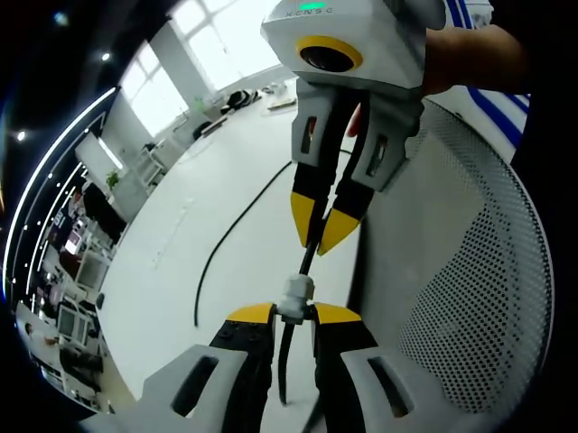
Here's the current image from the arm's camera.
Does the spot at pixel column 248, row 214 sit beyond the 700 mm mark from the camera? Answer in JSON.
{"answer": false}

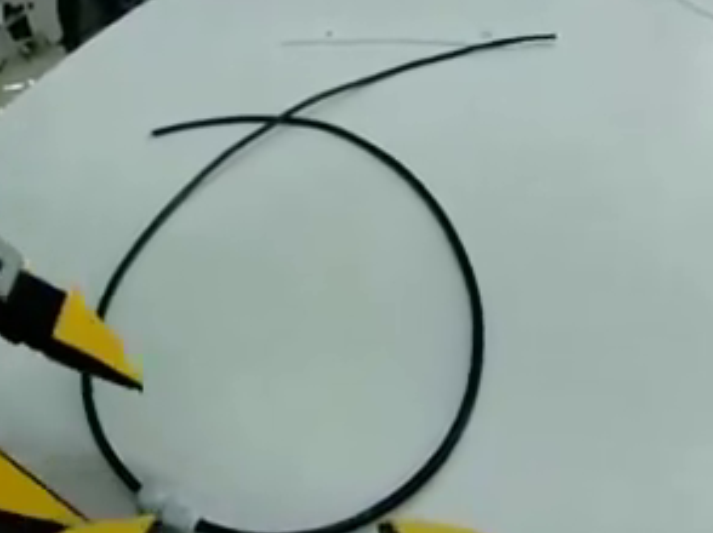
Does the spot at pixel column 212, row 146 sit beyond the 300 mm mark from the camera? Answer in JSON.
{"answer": true}

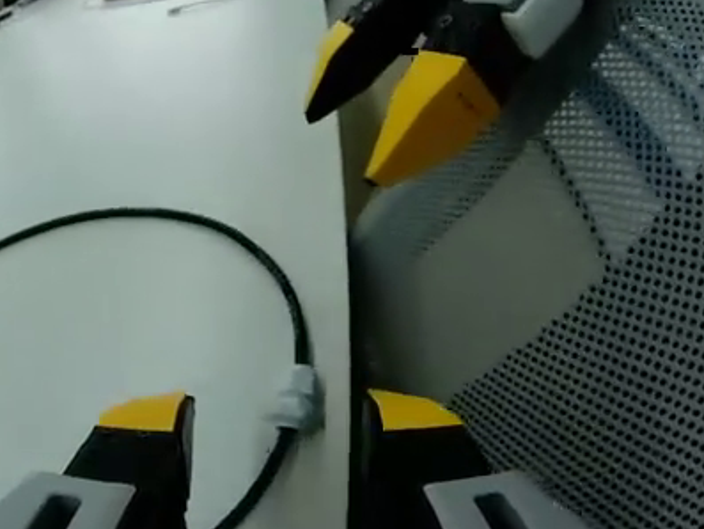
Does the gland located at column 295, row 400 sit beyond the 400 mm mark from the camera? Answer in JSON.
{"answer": false}

